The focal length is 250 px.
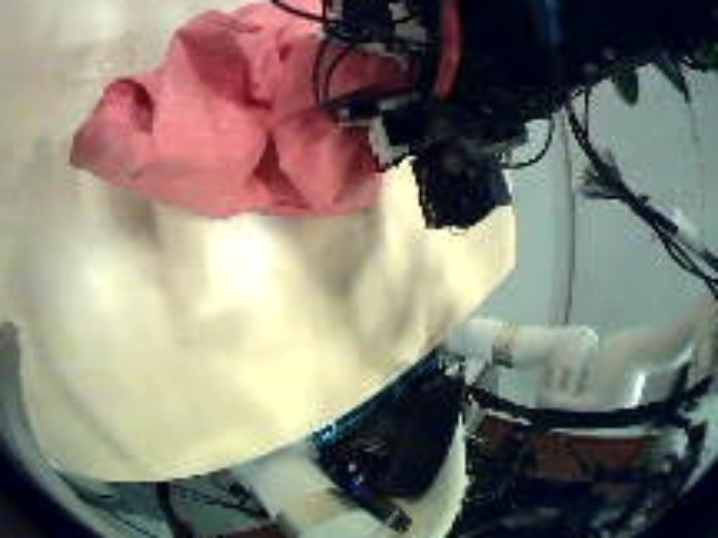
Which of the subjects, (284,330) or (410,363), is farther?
(410,363)

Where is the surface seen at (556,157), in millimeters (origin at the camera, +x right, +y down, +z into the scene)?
(872, -400, 837)

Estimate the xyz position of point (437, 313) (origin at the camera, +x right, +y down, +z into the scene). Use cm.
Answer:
(13.9, 8.7, 46.9)

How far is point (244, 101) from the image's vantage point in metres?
0.153

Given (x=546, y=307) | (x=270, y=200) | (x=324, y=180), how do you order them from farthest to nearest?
(x=546, y=307) → (x=270, y=200) → (x=324, y=180)

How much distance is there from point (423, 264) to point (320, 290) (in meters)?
0.195

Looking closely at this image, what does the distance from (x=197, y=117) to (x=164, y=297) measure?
15.2cm

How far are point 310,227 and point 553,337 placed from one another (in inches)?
18.76

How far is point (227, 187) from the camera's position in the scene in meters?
0.160

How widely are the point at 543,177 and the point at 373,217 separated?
1.037 metres

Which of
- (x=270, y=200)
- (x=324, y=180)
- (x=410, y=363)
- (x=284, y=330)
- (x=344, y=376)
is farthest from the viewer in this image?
(x=410, y=363)

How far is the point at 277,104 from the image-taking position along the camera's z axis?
13.4 cm

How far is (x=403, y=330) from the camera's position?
412 millimetres

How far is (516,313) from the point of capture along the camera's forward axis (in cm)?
125.5

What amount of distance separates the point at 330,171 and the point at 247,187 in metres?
0.070

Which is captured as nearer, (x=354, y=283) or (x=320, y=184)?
(x=320, y=184)

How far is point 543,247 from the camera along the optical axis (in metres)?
1.040

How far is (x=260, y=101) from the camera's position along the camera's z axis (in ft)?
0.523

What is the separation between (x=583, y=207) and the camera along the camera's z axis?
33.31 inches

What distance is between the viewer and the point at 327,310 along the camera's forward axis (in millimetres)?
308

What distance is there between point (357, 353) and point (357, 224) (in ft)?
0.575

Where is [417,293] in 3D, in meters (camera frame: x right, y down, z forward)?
(0.092, 0.043, 0.418)

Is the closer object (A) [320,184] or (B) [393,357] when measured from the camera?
(A) [320,184]
